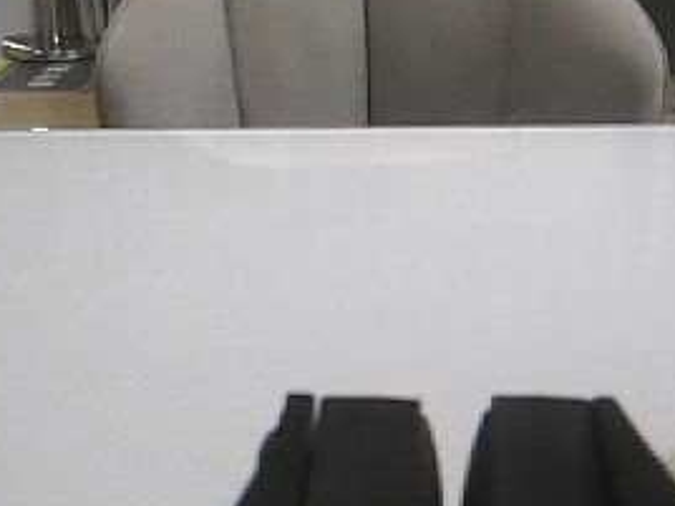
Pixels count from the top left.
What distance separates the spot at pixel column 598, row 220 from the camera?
704 mm.

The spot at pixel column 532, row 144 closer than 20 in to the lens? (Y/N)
N.

